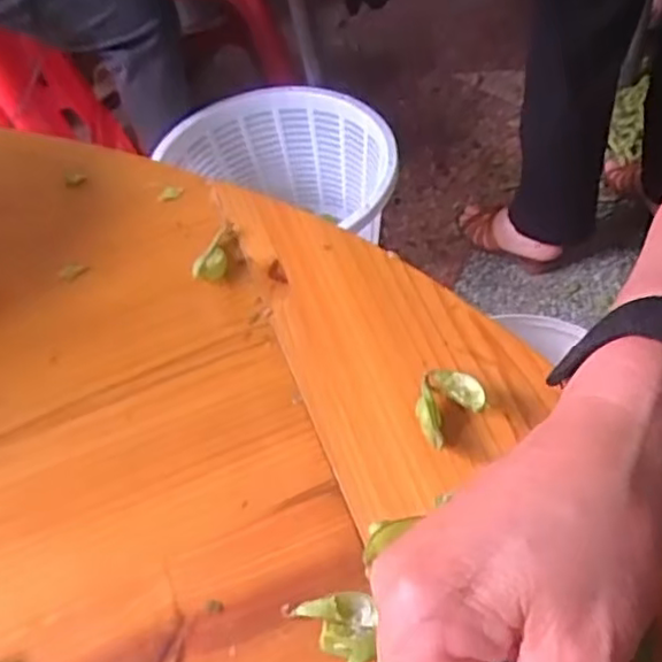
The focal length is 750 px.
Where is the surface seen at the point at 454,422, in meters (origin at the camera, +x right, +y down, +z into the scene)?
(0.054, 0.040, 0.318)

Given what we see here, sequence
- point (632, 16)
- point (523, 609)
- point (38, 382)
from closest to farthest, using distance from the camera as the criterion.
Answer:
point (523, 609)
point (38, 382)
point (632, 16)

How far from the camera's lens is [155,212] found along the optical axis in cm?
43.2

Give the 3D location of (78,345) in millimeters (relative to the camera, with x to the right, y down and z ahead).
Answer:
(-117, 8, 378)

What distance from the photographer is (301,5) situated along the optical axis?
55.11 inches

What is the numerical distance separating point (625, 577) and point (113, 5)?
48.99 inches

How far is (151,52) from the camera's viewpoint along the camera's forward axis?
4.090ft

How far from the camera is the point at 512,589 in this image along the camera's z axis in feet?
0.583

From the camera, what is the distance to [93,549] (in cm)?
31.1

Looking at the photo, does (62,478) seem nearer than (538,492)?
No

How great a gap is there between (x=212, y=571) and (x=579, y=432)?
162 mm

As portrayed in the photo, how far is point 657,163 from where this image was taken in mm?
1374

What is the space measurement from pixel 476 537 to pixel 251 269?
23.2 cm

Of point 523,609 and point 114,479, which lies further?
point 114,479

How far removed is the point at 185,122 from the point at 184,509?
1.079 m

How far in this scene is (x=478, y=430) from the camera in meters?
0.313

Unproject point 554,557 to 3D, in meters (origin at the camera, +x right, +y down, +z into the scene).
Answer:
(0.056, 0.057, 0.177)

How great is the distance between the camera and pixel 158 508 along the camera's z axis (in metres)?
0.318

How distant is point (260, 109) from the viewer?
4.440 ft

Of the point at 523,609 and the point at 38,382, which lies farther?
the point at 38,382

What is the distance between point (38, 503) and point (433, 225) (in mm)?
1218

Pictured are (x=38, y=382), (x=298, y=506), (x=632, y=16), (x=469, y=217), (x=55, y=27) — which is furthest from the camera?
(x=469, y=217)

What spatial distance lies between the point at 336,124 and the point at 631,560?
1264mm
